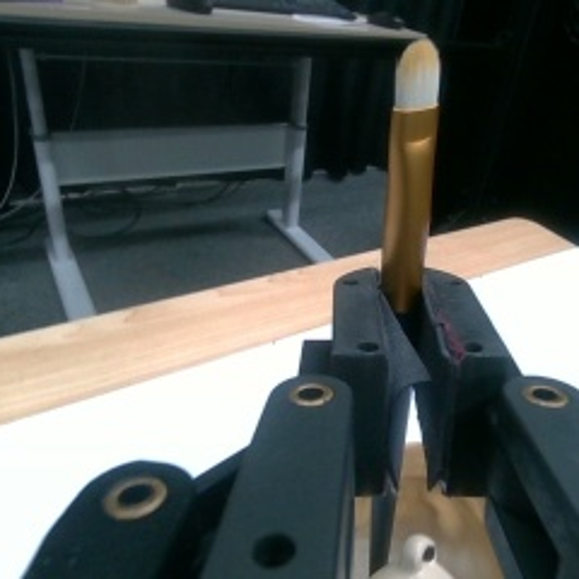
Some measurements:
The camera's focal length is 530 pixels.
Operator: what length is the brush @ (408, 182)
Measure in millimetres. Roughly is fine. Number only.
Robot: 49
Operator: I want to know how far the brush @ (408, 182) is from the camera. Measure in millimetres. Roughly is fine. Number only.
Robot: 93
